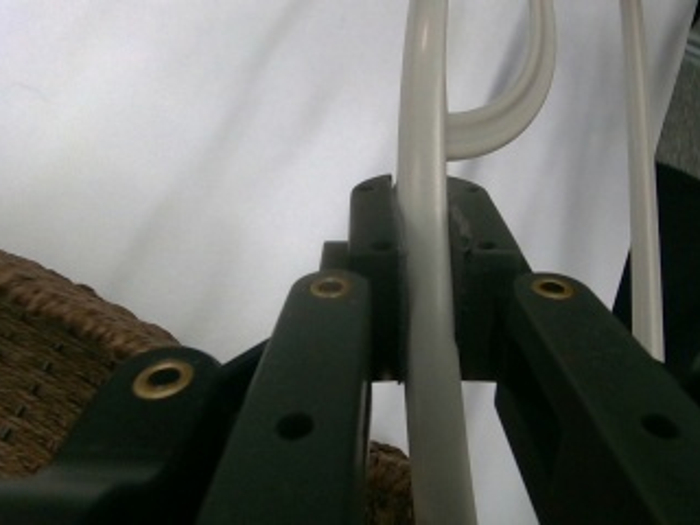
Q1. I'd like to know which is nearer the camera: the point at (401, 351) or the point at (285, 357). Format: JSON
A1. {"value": "point at (285, 357)"}

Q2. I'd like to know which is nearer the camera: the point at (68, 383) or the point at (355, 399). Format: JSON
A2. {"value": "point at (355, 399)"}

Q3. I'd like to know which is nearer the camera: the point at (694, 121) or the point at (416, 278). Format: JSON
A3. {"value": "point at (416, 278)"}

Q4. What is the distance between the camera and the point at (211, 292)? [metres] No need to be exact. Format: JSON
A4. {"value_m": 0.27}

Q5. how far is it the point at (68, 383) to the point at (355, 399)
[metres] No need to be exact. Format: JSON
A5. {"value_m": 0.24}

